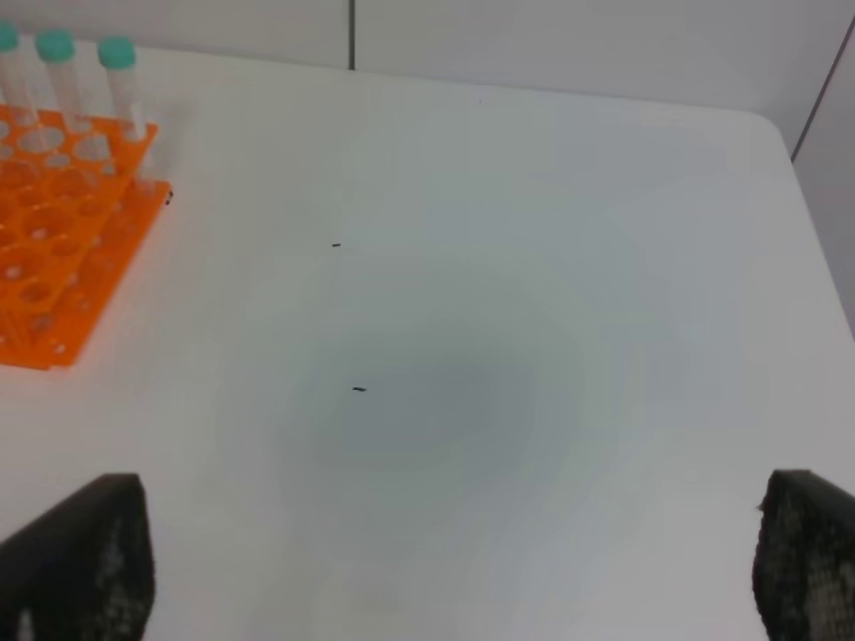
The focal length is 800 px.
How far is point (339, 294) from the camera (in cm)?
52.0
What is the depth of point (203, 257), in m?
0.54
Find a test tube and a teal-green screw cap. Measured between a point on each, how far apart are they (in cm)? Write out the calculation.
Test tube: pixel (55, 46), depth ≈ 47.6 cm
Teal-green screw cap: pixel (116, 54), depth ≈ 48.8 cm
Offset across the image ≈ 3.2 cm
Depth offset = 48.8 − 47.6 = 1.2 cm
Total distance = √(offset across the image² + depth offset²) = √(3.2² + 1.2²) = 3.4 cm
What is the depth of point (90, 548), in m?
0.10
